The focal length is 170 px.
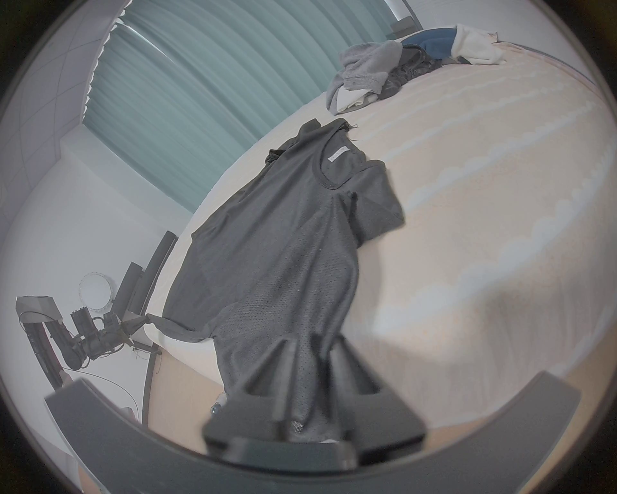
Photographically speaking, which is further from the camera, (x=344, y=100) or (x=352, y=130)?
(x=344, y=100)

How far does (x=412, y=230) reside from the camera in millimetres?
104

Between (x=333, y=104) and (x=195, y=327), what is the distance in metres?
0.585

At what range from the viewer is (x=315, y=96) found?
3.745ft

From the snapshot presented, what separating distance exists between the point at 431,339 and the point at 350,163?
19.4 centimetres

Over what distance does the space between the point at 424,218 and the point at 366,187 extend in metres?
0.061

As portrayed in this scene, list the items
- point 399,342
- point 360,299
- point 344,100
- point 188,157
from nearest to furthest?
1. point 399,342
2. point 360,299
3. point 344,100
4. point 188,157

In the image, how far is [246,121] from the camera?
4.326 ft

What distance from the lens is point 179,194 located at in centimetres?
205.6

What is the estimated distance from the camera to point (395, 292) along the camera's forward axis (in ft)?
0.301

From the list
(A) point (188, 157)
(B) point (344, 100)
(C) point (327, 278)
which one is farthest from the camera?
(A) point (188, 157)

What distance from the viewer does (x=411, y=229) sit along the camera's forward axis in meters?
0.105

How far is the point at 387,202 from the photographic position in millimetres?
126

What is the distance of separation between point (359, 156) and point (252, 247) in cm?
19.0

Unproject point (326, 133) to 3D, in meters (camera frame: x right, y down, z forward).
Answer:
(0.034, -0.206, 0.265)

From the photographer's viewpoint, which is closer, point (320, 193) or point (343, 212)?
point (343, 212)

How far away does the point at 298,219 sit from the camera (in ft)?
0.635

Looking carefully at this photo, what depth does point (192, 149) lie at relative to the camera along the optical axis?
1.516m

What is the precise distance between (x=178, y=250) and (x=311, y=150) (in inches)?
32.77

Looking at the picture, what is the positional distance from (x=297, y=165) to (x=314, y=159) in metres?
0.027

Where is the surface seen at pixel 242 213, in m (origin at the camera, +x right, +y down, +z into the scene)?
(-0.134, -0.070, 0.321)

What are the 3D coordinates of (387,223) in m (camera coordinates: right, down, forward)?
(0.059, -0.018, 0.117)

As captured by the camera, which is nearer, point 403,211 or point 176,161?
point 403,211
